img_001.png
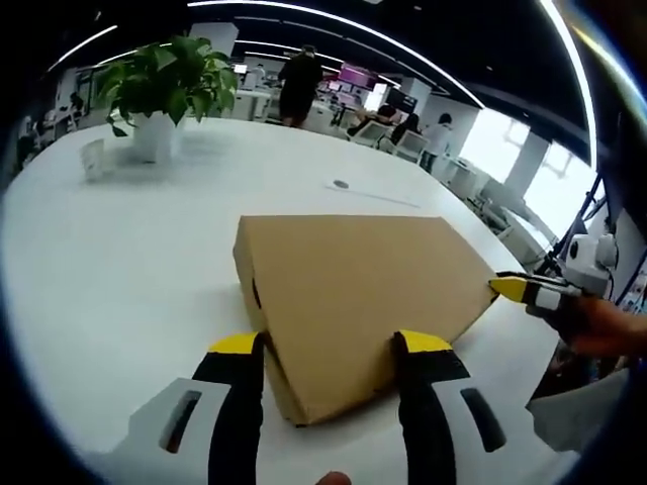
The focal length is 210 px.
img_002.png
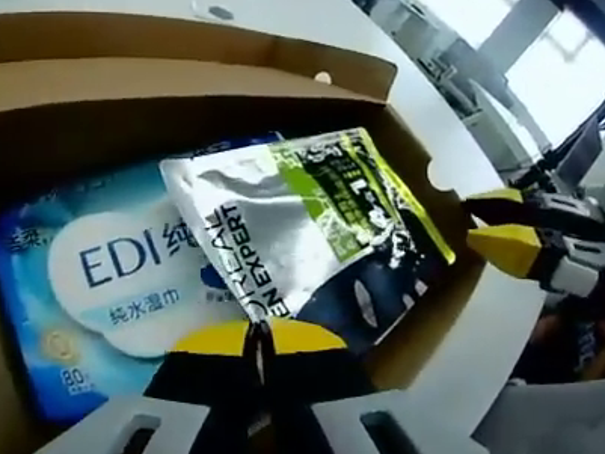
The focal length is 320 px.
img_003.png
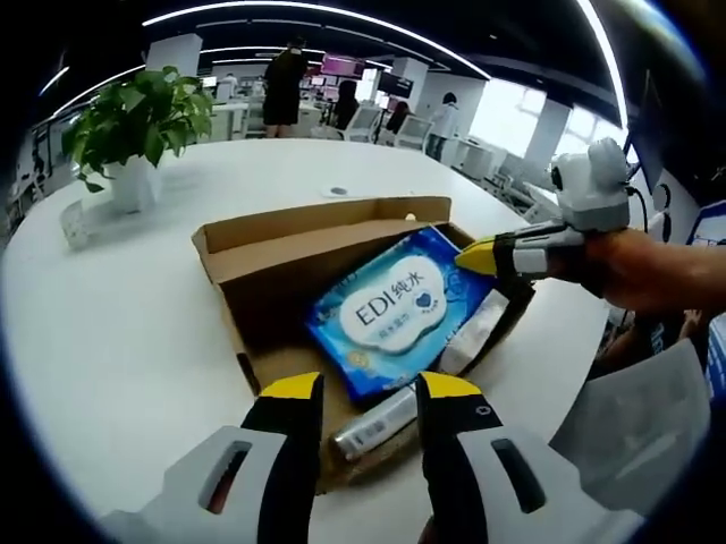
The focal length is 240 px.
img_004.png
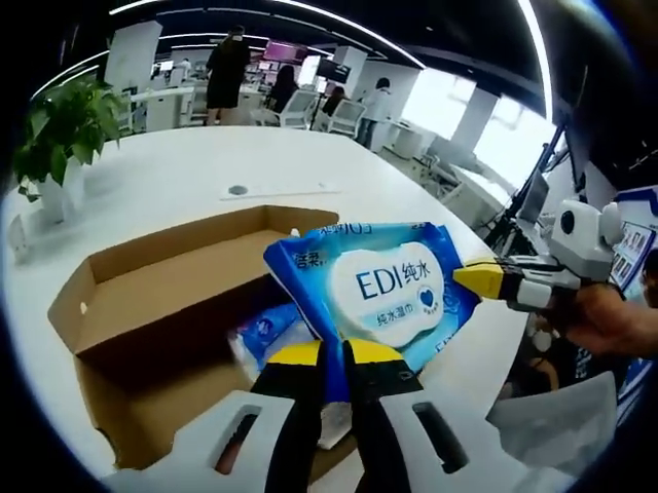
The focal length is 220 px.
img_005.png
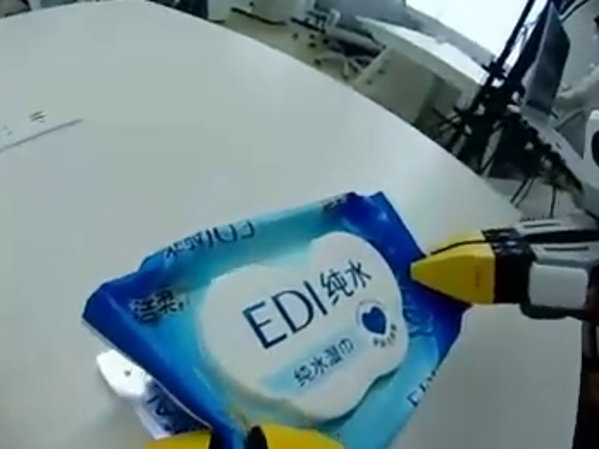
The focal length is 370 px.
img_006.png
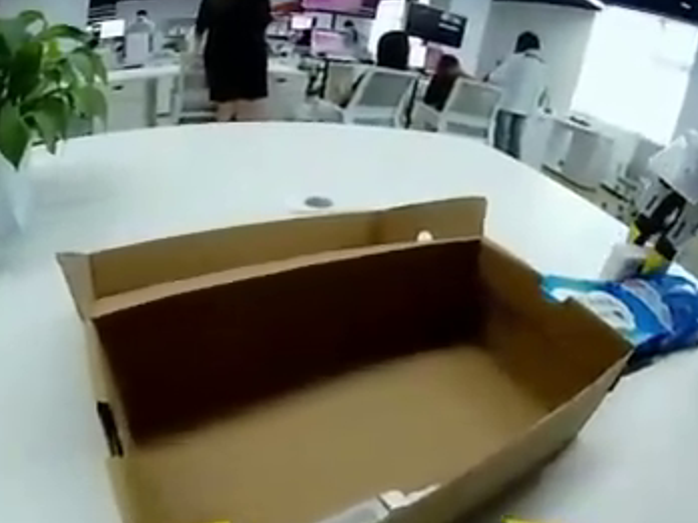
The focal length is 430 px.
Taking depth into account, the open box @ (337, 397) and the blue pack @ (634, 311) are 35 cm apart.
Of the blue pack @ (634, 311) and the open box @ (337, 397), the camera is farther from the blue pack.
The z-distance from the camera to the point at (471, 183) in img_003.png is 93 cm.
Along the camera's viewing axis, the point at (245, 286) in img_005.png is 14 cm out.
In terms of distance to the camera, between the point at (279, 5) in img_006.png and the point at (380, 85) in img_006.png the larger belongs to the point at (279, 5) in img_006.png.
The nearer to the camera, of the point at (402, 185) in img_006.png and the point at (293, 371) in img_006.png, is the point at (293, 371) in img_006.png.
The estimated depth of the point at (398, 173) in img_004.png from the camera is 86 cm.
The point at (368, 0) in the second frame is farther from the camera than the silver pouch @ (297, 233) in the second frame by 274 cm.
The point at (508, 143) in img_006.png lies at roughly 349 cm from the camera.
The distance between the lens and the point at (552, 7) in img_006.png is 489 cm.
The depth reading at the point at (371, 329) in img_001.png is 12 cm.
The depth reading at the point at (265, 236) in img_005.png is 15 cm.
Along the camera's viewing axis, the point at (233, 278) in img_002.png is 12 cm out.
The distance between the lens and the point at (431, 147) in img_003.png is 330 cm.
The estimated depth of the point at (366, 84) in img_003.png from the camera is 439 cm.
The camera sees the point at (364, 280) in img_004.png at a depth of 13 cm.
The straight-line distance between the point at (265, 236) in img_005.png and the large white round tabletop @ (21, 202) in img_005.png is 20 cm.
